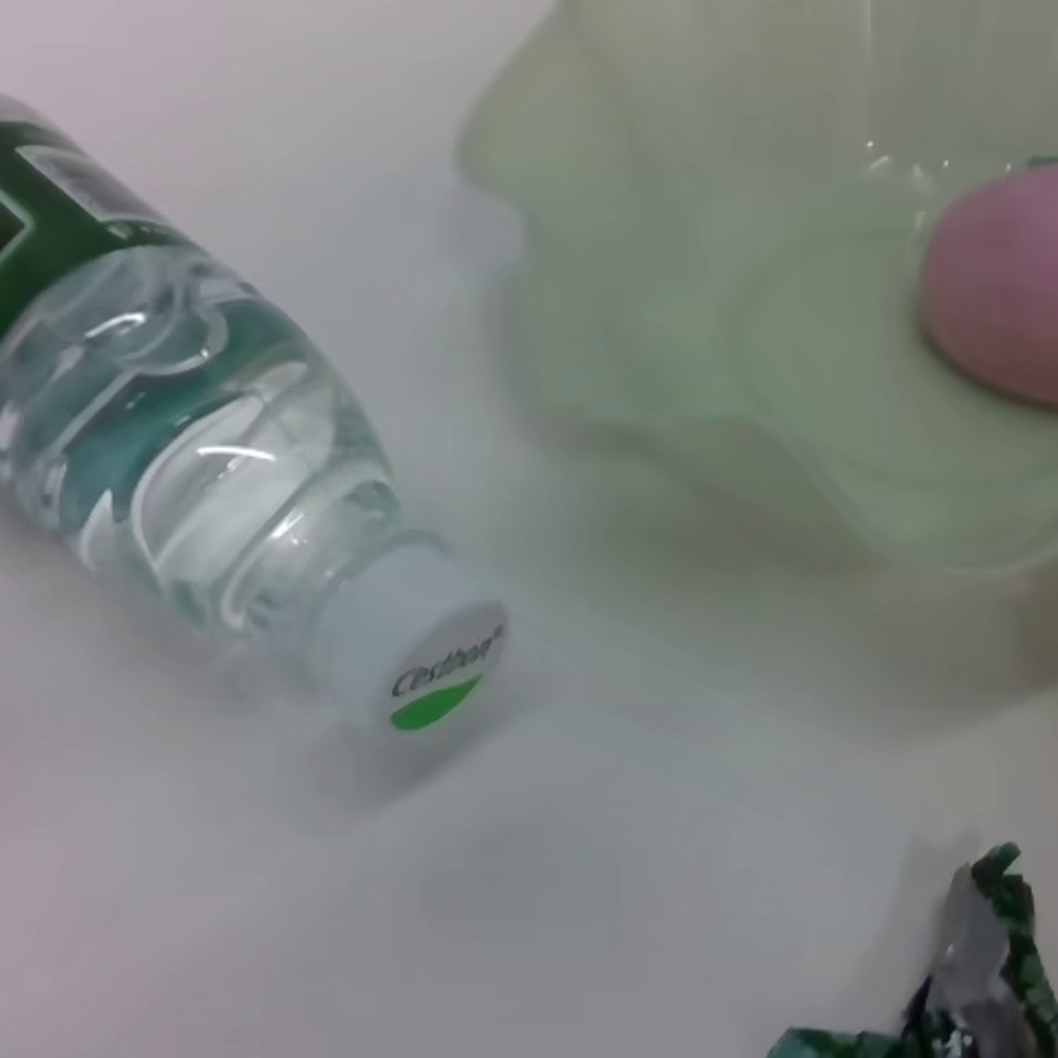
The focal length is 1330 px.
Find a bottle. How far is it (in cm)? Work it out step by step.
Location: (173, 422)
Endpoints: (67, 547), (270, 303)
Size in pixels = √((270 − 67)² + (547 − 303)²) = 317 px
Physical size ≈ 5.8 cm
Distance = focal length × physical size / size in pixels = 1330 × 5.8 / 317 = 24.3 cm
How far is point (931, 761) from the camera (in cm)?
25.5
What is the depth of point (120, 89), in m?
0.39
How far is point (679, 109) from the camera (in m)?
0.34
